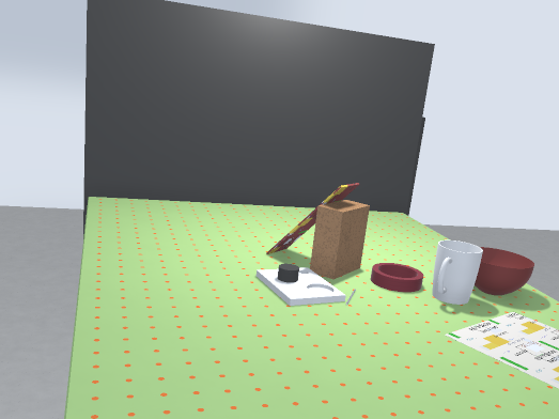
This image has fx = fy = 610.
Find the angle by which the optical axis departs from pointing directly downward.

77°

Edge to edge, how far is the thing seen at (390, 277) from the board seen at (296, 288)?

10 centimeters

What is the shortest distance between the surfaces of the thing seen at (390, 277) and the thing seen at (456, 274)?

2 centimeters

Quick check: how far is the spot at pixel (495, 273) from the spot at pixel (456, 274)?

9 centimeters

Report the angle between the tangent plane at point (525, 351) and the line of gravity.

90°

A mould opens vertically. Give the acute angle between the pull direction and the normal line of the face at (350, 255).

90°

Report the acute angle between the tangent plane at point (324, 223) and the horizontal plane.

90°

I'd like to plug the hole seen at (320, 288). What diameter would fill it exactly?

5 centimeters

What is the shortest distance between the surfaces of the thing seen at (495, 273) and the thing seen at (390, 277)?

8 centimeters

